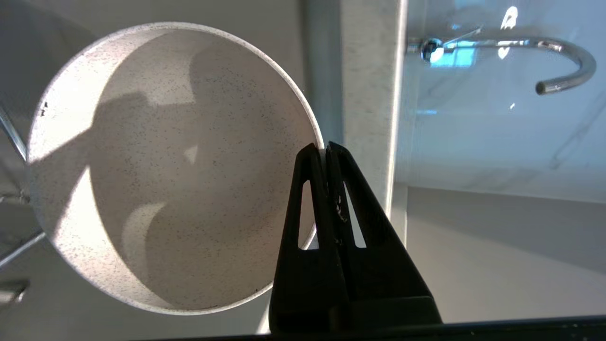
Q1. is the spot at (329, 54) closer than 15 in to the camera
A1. Yes

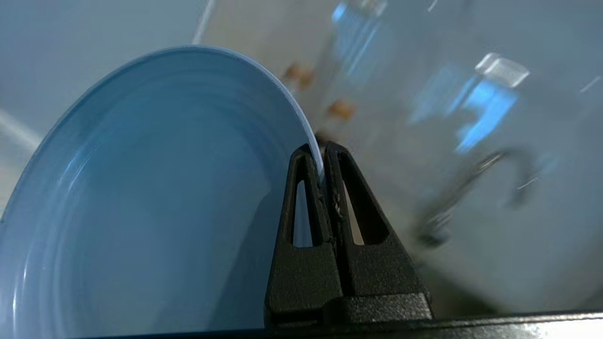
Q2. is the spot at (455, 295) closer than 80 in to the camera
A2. Yes

